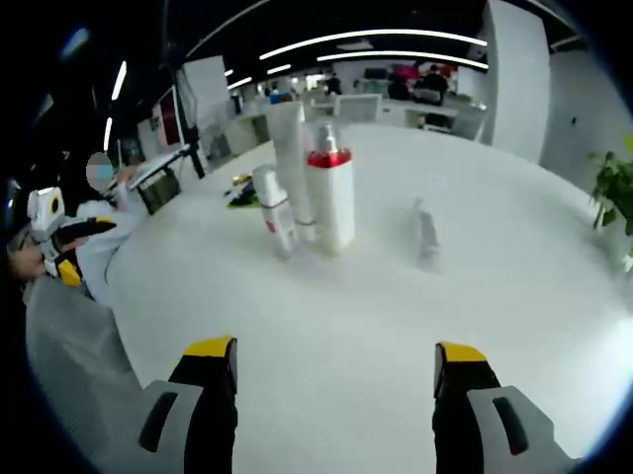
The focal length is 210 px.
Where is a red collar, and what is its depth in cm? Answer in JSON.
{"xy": [329, 159], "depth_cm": 18.7}
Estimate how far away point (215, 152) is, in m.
3.60
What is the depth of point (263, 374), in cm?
16.4
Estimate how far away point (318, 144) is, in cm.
18.7
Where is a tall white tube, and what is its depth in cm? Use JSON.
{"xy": [288, 163], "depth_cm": 21.9}
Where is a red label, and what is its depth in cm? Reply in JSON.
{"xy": [271, 226], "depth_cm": 24.1}
